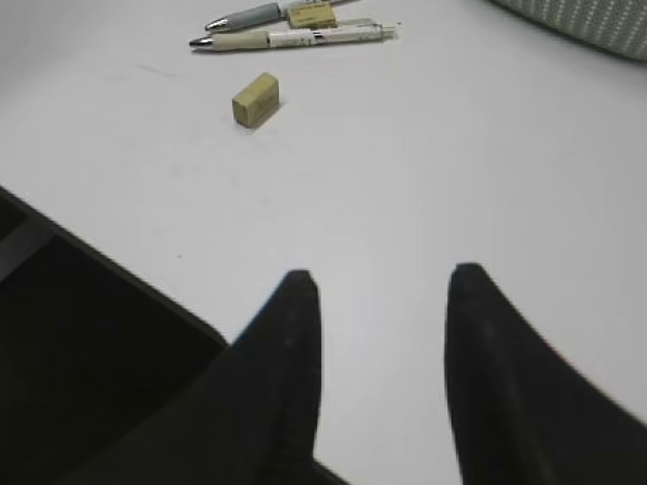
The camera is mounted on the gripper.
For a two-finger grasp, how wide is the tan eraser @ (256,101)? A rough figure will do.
Maybe 0.03 metres.
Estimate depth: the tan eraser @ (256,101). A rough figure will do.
The depth is 0.43 metres.
